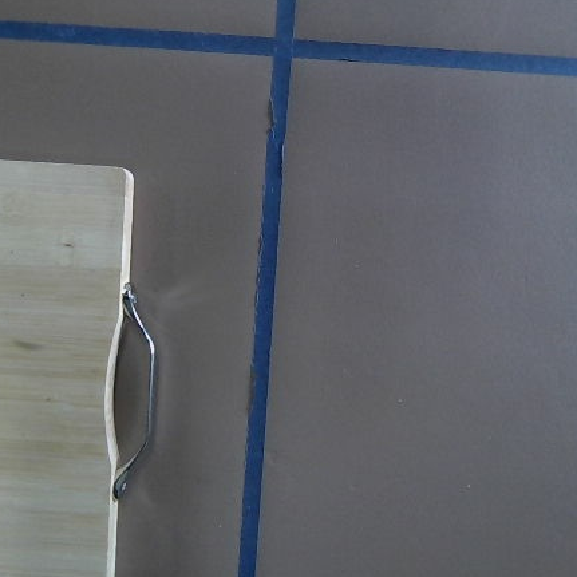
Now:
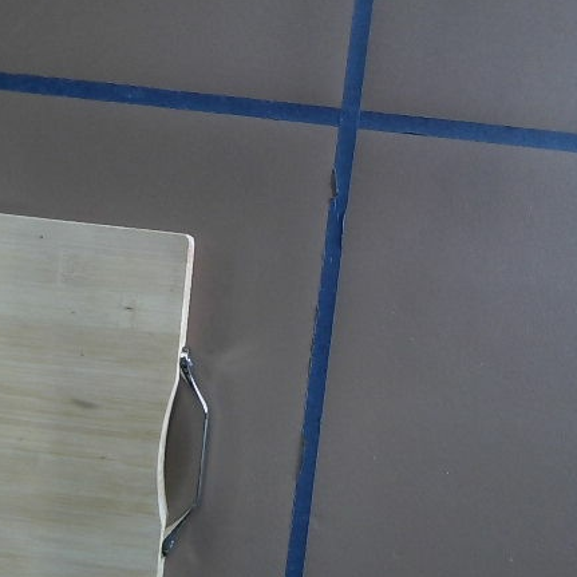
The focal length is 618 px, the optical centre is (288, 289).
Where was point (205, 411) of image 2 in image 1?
[151, 348]
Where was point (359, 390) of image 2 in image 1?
[307, 320]
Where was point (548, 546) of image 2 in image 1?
[505, 470]
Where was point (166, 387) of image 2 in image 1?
[110, 324]
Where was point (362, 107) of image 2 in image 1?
[295, 36]
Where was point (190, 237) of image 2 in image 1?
[128, 172]
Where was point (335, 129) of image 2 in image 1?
[270, 58]
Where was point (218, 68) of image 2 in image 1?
[150, 3]
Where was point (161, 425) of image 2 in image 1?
[106, 362]
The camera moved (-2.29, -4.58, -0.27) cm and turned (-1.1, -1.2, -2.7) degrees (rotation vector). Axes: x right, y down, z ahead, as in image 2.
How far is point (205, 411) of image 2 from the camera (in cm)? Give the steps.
Match in image 1: (151, 348)
Lens distortion: small
With the camera's turn undone = (151, 348) rotated by (1.1, 1.2, 2.7) degrees = (162, 330)
Parallax in y = 330 - 411 = -81 px
Pixels from centre = 330 - 289 = 41 px
Depth = (focal length * move down - pixels from centre * move ahead) / parallax = (618 * (-4.58) - 41 * (-0.27)) / (-81) = (-2830.44 - (-11.07)) / (-81) = -2819.37 / (-81) = 34.8 cm
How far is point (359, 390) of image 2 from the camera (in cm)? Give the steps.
Match in image 1: (307, 320)
Lens distortion: small
With the camera's turn undone = (307, 320) rotated by (1.1, 1.2, 2.7) degrees = (319, 309)
Parallax in y = 309 - 390 = -81 px
Pixels from centre = 309 - 289 = 20 px
Depth = (focal length * move down - pixels from centre * move ahead) / parallax = (618 * (-4.58) - 20 * (-0.27)) / (-81) = (-2830.44 - (-5.4)) / (-81) = -2825.04 / (-81) = 34.9 cm
